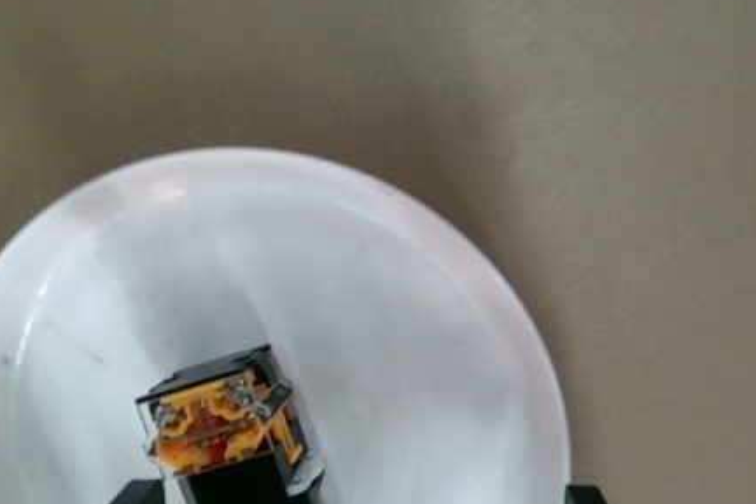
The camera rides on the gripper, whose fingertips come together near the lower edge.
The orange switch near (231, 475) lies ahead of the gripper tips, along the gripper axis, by 1.9cm.
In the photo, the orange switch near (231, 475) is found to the left of the gripper.
